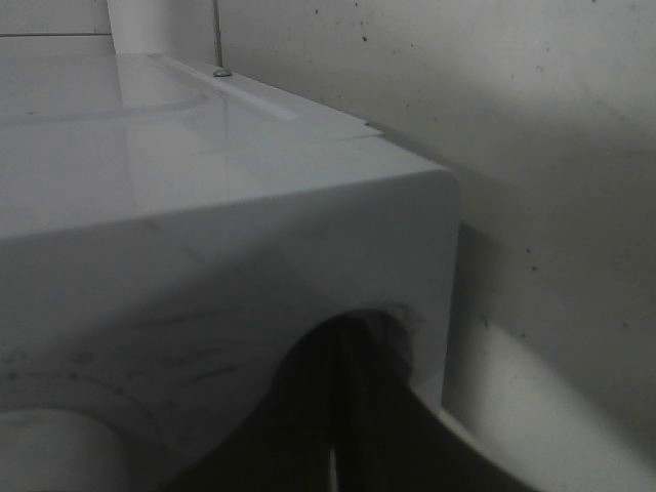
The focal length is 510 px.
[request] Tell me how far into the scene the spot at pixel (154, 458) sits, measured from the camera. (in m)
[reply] 0.095 m
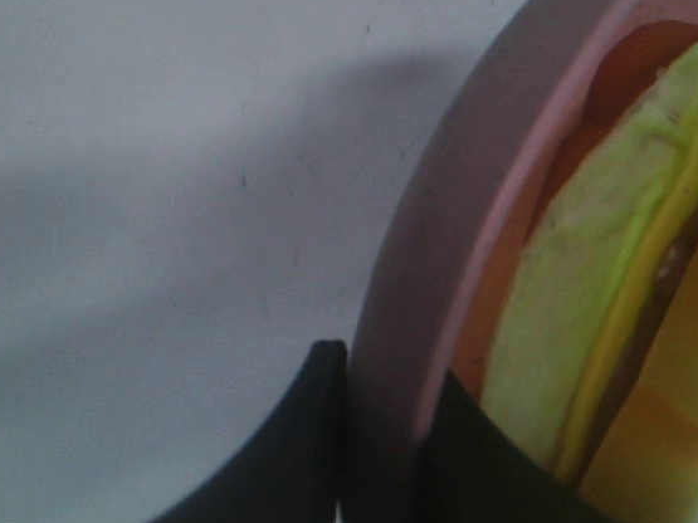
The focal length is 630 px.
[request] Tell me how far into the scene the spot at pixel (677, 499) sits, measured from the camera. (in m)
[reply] 0.109 m
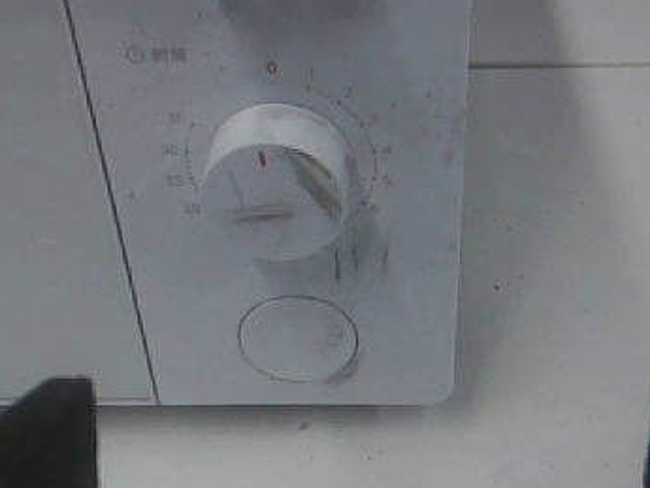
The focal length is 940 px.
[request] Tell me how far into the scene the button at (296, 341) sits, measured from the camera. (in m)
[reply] 0.283 m
